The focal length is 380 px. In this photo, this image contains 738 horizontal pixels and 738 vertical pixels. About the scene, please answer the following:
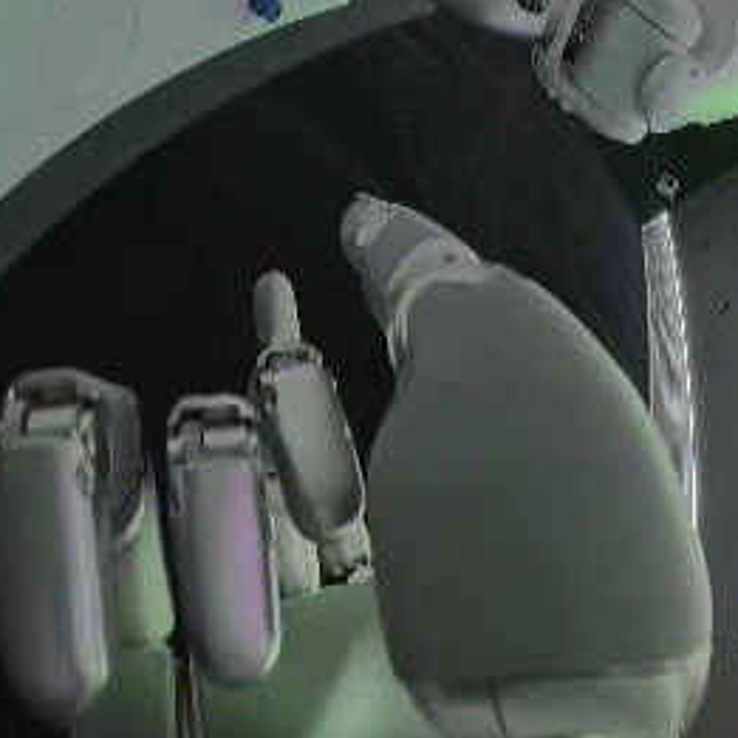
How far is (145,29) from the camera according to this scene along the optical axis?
6.77 inches

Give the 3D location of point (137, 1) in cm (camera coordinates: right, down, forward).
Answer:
(-13.0, -16.1, 15.0)

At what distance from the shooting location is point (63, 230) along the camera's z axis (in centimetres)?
23.5

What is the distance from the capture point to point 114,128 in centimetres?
24.1

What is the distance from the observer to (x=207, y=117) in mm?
336

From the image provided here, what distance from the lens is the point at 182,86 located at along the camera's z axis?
0.281m

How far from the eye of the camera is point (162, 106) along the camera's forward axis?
0.277 m

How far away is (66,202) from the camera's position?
0.229 meters

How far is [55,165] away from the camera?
0.659 ft

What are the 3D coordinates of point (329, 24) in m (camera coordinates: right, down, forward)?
(-0.051, -0.340, 0.394)

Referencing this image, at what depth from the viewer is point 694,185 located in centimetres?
210.0
